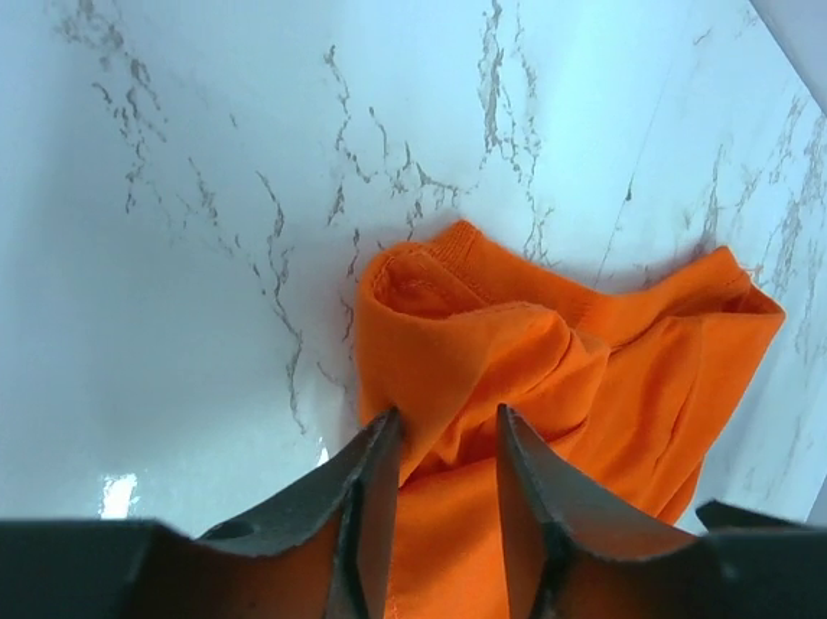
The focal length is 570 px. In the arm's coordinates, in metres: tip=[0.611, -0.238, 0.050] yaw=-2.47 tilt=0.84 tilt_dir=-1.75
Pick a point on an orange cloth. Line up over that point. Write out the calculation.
Orange cloth: at (631, 381)
Where the gripper would land: (438, 415)
Offset right in the image ≈ 0.116 m
Offset up in the image ≈ -0.029 m (measured parallel to the ground, though from here the point appears above the landing spot)
Image right, in the arm's axes = (cos(yaw), sin(yaw)) = (cos(-2.47), sin(-2.47)) = (-0.783, -0.622)
Image up, in the arm's axes = (-sin(yaw), cos(yaw)) = (0.622, -0.783)
Move = offset right × image right + offset up × image up = 0.116 × (-0.783, -0.622) + (-0.029) × (0.622, -0.783) = (-0.109, -0.049) m
Goal = tip + move = (0.611, -0.238) + (-0.109, -0.049) = (0.502, -0.287) m
Length of the move = √((-0.109)² + (-0.049)²) = 0.120 m
Lined up before the move (within 0.02 m)? 0.120 ≥ 0.02, so no
